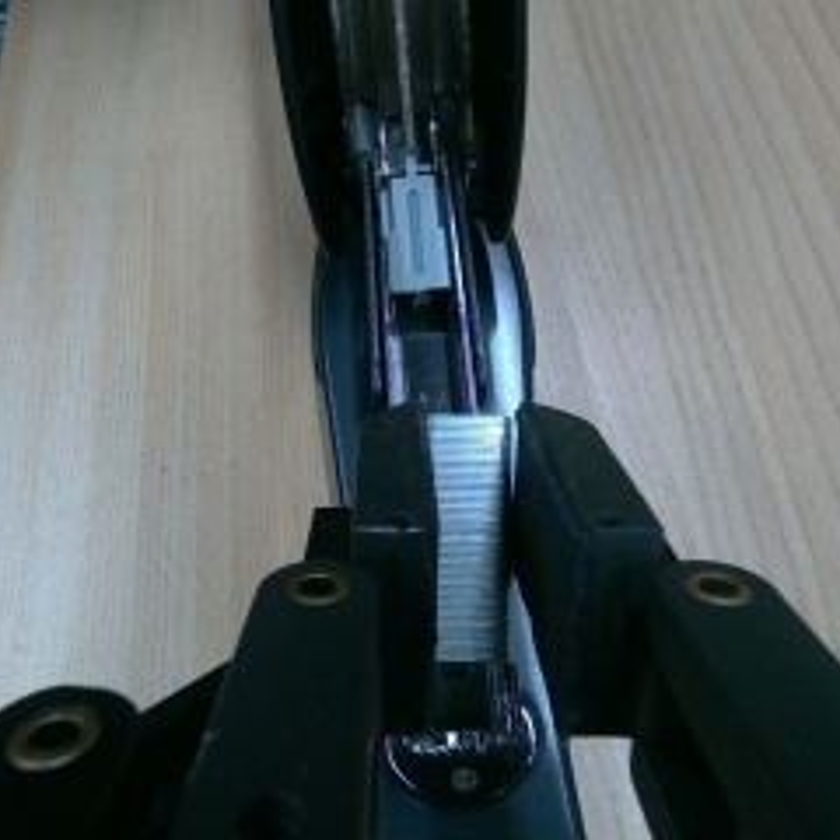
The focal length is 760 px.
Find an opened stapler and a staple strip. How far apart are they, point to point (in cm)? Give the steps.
Opened stapler: pixel (418, 264), depth ≈ 15.4 cm
Staple strip: pixel (470, 533), depth ≈ 9.9 cm
Offset across the image ≈ 4.7 cm
Depth offset = 15.4 - 9.9 = 5.5 cm
Total distance = √(offset across the image² + depth offset²) = √(4.7² + 5.5²) = 7.2 cm
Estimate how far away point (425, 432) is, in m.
0.098
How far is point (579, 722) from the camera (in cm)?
7.8
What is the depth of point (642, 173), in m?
0.212
